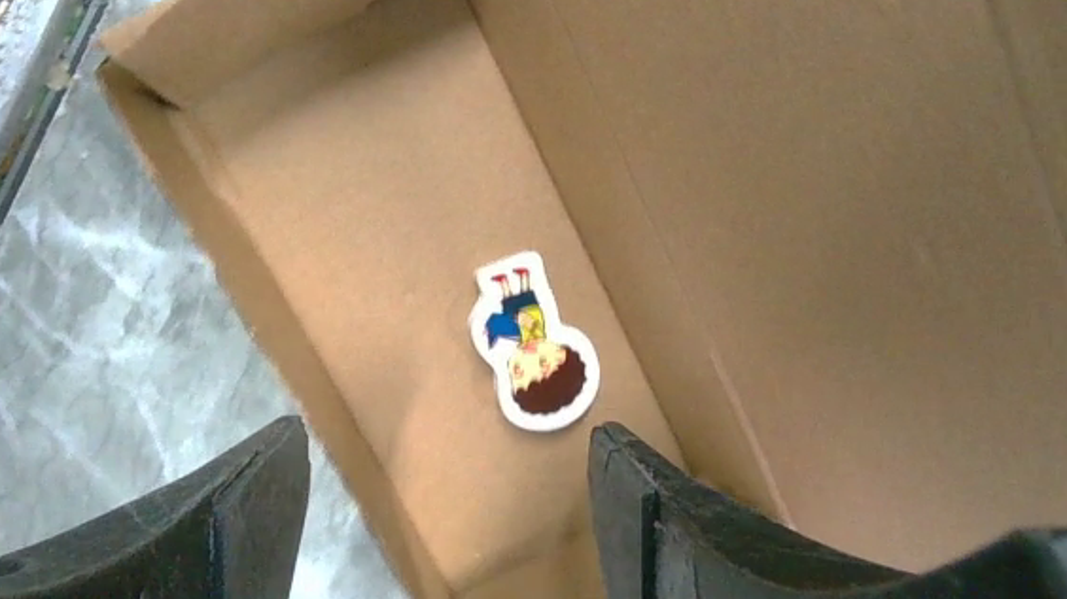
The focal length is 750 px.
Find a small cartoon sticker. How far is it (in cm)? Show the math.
Location: (542, 359)
Edge pixels: (497, 261), (567, 424)
Apparent span = √((567 − 497)² + (424 − 261)²) = 177 px
Real span ≈ 5.3 cm
Depth = focal length × real span / apparent span = 750 × 5.3 / 177 = 22.5 cm
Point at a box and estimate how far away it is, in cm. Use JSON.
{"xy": [769, 123], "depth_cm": 12.1}
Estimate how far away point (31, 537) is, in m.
0.22
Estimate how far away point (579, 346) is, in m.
0.22
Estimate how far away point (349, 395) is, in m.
0.23
